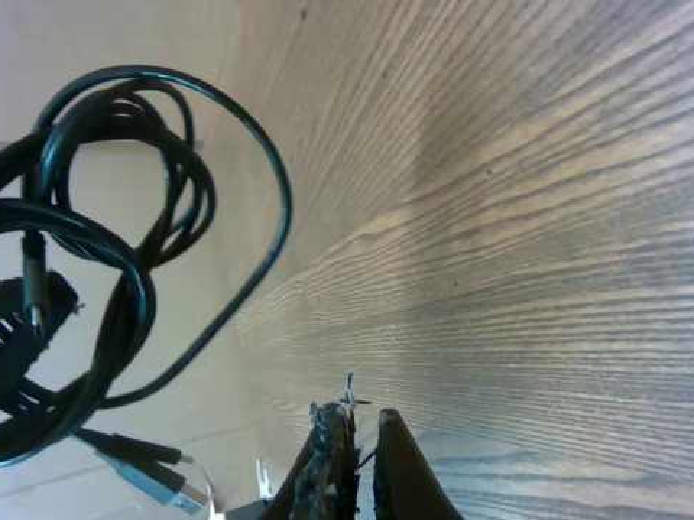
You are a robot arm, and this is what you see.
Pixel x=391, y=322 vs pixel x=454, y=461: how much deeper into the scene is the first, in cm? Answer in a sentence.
The difference in camera distance, pixel x=391, y=322 minus pixel x=454, y=461, is 5.1 centimeters.
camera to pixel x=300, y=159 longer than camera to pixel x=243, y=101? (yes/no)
No
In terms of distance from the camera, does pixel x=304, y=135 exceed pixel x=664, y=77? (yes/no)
Yes
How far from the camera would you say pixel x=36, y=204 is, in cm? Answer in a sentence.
The depth at pixel x=36, y=204 is 18.1 centimeters.
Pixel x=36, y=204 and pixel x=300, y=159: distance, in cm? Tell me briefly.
Straight-line distance, pixel x=36, y=204 to pixel x=300, y=159: 33.0 centimeters.
